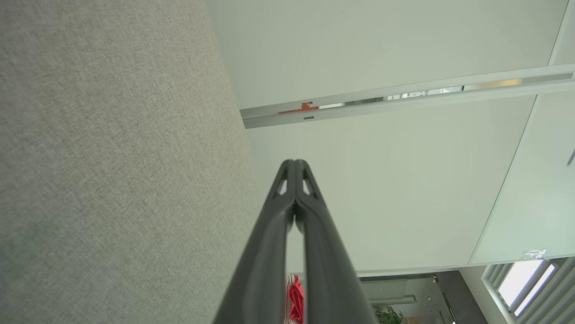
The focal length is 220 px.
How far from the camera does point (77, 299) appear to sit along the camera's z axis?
12.6cm

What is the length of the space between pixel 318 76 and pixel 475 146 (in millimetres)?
624

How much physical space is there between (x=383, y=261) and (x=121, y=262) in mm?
1278

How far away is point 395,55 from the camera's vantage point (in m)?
0.64

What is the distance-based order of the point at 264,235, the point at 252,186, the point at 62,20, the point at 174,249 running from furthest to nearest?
the point at 252,186
the point at 174,249
the point at 62,20
the point at 264,235

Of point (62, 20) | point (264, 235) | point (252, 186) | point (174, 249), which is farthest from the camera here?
point (252, 186)

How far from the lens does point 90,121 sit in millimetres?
144

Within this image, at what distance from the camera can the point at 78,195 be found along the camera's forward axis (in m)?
0.13

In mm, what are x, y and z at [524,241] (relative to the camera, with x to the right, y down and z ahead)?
(1131, 423, 987)

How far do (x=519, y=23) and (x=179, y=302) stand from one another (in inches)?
38.09

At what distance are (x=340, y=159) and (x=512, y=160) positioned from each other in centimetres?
64.3

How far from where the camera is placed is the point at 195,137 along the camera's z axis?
0.848ft

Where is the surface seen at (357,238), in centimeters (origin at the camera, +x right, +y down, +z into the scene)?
(34.0, 42.0, 107.9)

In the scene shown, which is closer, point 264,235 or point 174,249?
point 264,235

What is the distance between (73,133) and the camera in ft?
0.44

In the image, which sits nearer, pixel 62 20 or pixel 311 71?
pixel 62 20

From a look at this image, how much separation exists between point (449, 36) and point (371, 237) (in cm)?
88.1

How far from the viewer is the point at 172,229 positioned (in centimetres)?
20.8

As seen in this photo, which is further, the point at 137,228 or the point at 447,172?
the point at 447,172

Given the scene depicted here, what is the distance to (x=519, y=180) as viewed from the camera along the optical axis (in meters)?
0.83

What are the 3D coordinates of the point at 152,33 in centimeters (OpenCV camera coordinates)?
(-13.5, -12.0, 20.9)

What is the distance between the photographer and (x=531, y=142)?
745 millimetres

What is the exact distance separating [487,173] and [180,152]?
3.501 feet
